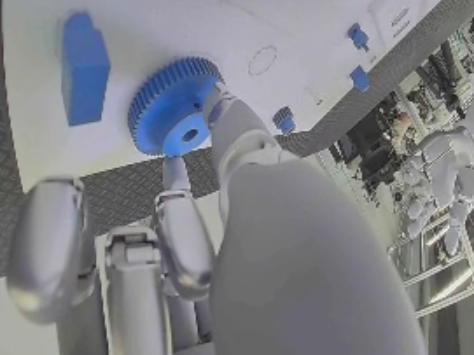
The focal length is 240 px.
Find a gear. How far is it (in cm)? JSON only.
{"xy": [177, 107], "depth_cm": 11.8}
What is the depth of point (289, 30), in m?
0.14
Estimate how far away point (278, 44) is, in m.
0.14
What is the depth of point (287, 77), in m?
0.19
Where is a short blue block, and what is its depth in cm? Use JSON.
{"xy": [86, 67], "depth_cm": 5.5}
